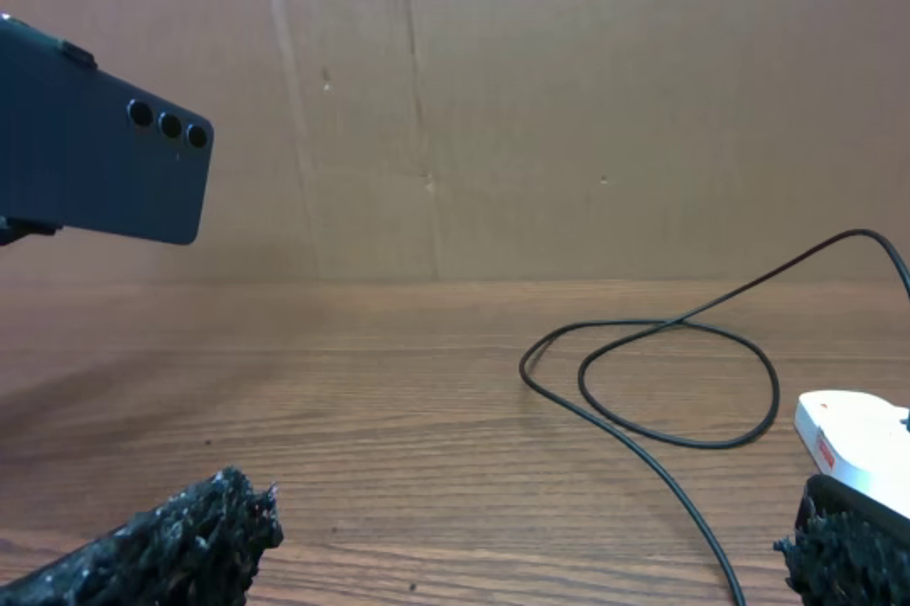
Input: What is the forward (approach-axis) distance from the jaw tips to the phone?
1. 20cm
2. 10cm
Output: 1
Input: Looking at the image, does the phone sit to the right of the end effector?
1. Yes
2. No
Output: 2
